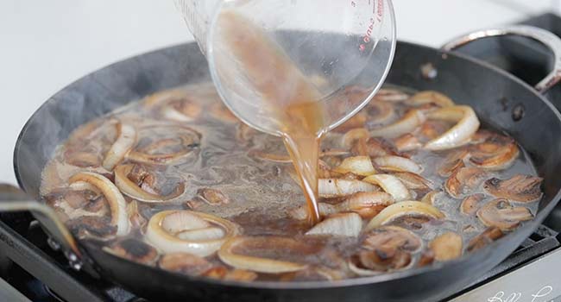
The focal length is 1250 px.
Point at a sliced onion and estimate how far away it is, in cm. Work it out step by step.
Pixel: (186, 223)
Opposite edges: (146, 230), (237, 233)
Apparent size = √((237 - 146)² + (233 - 230)²) = 91 px
Actual size ≈ 5.7 cm
Depth = focal length · actual size / apparent size = 1250 · 5.7 / 91 = 78.3 cm
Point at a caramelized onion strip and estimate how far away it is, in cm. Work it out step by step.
Pixel: (110, 198)
Opposite edges: (86, 172), (129, 230)
Apparent size = √((129 - 86)² + (230 - 172)²) = 72 px
Actual size ≈ 4.7 cm
Depth = focal length · actual size / apparent size = 1250 · 4.7 / 72 = 81.6 cm
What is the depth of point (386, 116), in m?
0.949
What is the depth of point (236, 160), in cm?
88.7
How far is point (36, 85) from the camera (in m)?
0.975
